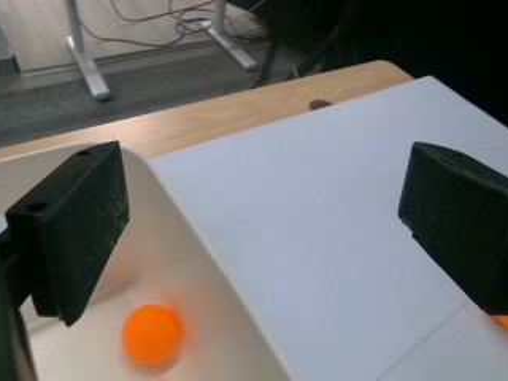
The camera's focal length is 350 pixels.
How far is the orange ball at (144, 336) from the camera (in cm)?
25.4
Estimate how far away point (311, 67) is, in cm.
165.1
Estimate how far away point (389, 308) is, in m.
0.315
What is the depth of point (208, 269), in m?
0.164
